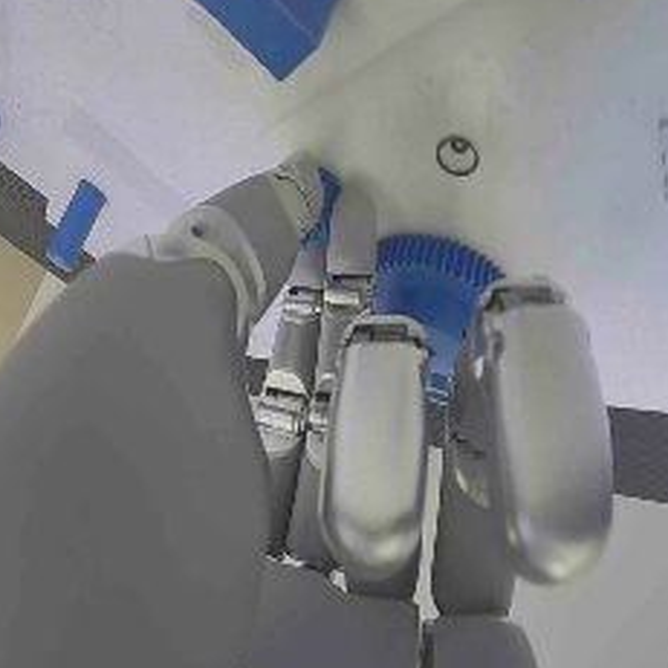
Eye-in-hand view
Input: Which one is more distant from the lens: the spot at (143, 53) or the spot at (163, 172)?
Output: Of the two, the spot at (143, 53) and the spot at (163, 172), the farther is the spot at (163, 172).
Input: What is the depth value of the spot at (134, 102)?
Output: In camera coordinates, the spot at (134, 102) has a depth of 11.1 cm.
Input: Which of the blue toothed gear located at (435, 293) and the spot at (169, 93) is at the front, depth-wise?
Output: From the camera's viewpoint, the closer of the blue toothed gear located at (435, 293) and the spot at (169, 93) is the spot at (169, 93).
